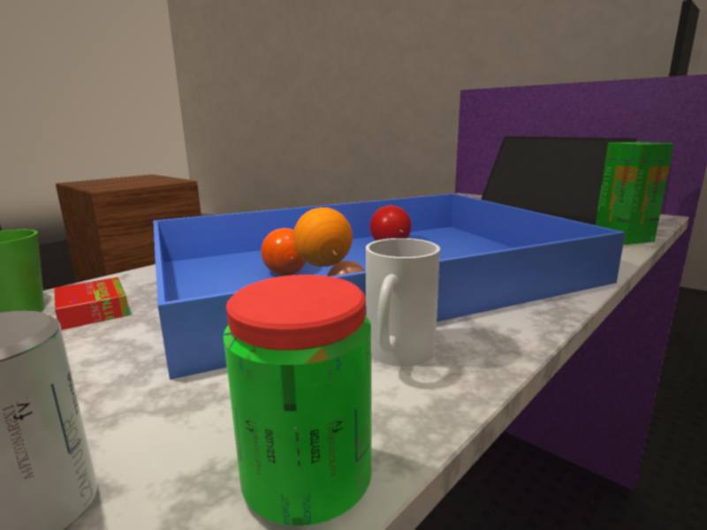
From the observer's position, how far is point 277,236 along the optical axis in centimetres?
65.6

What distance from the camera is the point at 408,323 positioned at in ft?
1.377

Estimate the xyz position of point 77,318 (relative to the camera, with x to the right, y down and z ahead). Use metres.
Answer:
(-0.325, 0.063, 0.527)

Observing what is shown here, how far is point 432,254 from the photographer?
41.0 cm

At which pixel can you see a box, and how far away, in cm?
[634,189], 80.2 cm

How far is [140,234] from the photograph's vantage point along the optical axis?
1.553 metres

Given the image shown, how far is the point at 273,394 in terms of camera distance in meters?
0.232

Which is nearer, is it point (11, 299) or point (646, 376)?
point (11, 299)

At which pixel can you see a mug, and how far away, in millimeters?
(405, 299), 412 millimeters

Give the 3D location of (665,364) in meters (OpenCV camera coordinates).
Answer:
(1.367, 0.435, 1.958)

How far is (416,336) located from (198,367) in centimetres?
20.9

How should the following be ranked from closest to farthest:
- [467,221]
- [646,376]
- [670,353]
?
1. [467,221]
2. [646,376]
3. [670,353]

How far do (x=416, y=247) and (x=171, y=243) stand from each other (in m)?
0.478

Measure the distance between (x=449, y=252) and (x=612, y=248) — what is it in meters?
0.258

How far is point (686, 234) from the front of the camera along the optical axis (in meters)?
1.070

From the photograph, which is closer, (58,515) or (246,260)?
(58,515)

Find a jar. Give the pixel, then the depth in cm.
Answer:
[300, 396], 23.1 cm

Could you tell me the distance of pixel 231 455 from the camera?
0.321 m

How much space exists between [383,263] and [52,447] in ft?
0.891

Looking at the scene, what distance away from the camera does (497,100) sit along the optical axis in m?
1.300
